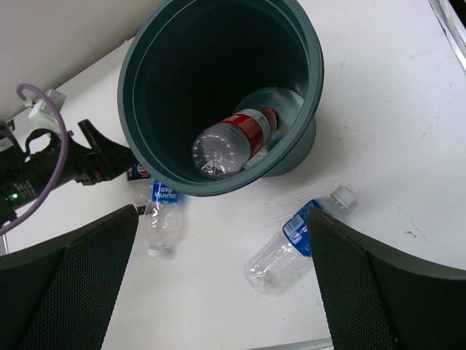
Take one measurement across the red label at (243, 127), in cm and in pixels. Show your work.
Actual size ≈ 5.1 cm
Endpoints: (233, 115), (260, 148)
Size in the image = √((260 − 233)² + (148 − 115)²) = 43 px
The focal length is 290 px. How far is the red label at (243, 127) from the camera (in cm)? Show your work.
Depth = focal length × actual size ÷ size in the image = 290 × 5.1 ÷ 43 = 34.4 cm
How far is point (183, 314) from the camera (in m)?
0.564
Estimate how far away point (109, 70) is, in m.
0.680
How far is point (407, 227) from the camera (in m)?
0.424
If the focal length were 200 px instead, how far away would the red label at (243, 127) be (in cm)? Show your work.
Depth = focal length × actual size ÷ size in the image = 200 × 5.1 ÷ 43 = 23.7 cm
